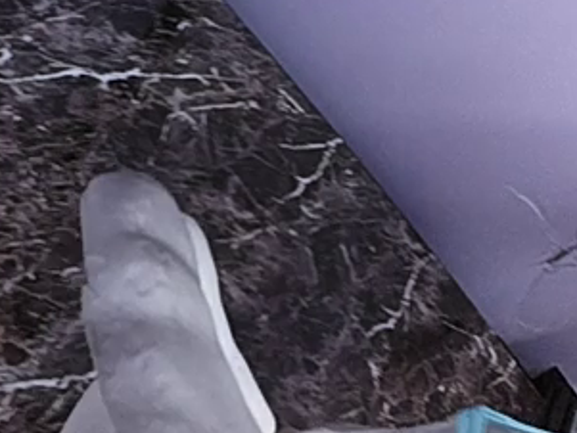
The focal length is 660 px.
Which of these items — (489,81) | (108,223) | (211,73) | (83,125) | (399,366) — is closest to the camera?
(108,223)

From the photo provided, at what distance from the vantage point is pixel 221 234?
562 mm

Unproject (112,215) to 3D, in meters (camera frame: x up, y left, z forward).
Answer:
(0.000, 0.025, 0.091)

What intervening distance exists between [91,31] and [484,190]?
501 mm

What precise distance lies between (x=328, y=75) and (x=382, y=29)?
9.9cm

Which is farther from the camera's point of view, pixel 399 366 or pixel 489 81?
pixel 489 81

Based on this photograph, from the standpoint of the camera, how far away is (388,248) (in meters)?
0.716

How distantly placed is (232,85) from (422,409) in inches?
15.43

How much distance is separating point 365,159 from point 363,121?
0.167 feet

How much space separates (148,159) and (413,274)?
326mm

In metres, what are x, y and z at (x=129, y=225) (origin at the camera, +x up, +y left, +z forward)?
(-0.001, 0.022, 0.089)

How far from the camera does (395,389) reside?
1.929 feet

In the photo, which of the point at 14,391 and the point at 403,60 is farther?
the point at 403,60

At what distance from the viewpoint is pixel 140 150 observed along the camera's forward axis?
1.827ft

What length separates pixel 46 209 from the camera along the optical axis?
1.498 feet

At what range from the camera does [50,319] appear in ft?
1.342

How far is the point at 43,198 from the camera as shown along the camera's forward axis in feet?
1.505

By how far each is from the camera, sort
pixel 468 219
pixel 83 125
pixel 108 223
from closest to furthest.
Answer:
1. pixel 108 223
2. pixel 83 125
3. pixel 468 219

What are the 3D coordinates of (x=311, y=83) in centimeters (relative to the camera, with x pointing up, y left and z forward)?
(17.9, -3.2, 87.4)

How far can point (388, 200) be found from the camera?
2.550ft

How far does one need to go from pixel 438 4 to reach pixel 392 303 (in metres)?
0.365

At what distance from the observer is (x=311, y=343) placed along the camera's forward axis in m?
0.555
